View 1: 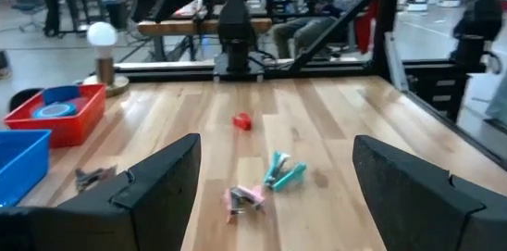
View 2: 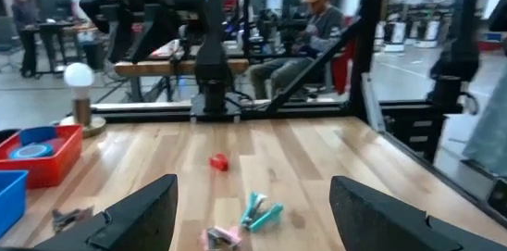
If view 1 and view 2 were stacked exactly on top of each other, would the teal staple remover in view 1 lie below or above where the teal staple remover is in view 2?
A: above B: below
A
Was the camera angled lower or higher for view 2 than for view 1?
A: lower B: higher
B
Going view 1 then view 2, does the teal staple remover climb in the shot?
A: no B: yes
A
